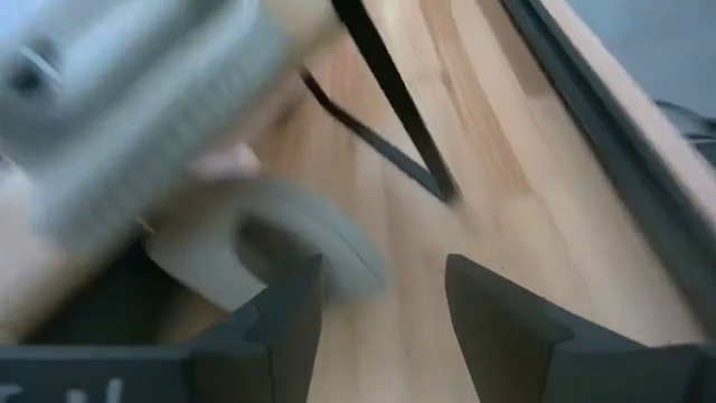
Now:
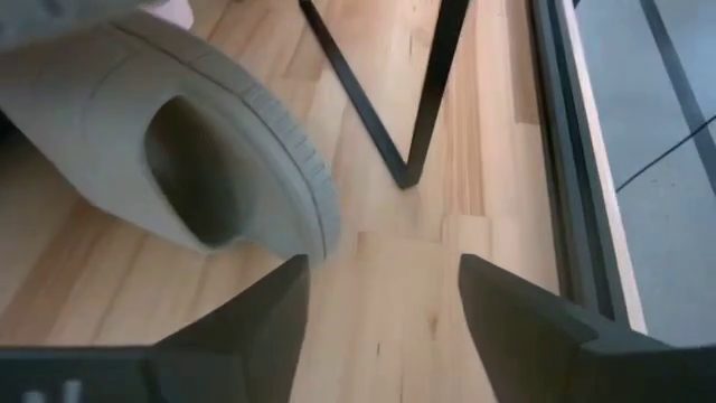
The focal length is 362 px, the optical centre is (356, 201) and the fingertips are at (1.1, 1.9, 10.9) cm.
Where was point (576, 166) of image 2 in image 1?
[603, 122]
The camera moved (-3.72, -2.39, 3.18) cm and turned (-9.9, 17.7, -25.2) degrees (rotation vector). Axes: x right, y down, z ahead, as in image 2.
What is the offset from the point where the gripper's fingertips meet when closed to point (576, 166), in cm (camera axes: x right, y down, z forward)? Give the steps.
Match in image 1: (603, 122)
Lens distortion: small
Corrected for the turn = (603, 122) rotated by (9.9, -17.7, 25.2) degrees = (491, 151)
Parallax in x = 491 - 576 = -85 px
Pixels from centre = 491 - 356 = 135 px
Depth = (focal length × move right - pixels from centre × move ahead) / parallax = (362 × (-3.72) - 135 × 3.18) / (-85) = (-1346.64 - 429.3) / (-85) = -1775.94 / (-85) = 20.9 cm
Right of the camera ≈ 12.9 cm
Down from the camera ≈ -2.0 cm
From the fingertips = (right, down, depth) - fingertips = (12.9, -2.0, 20.9) - (1.1, 1.9, 10.9) = (11.8, -3.9, 10.0) cm
If I closed now, would that point be between the fingertips? no
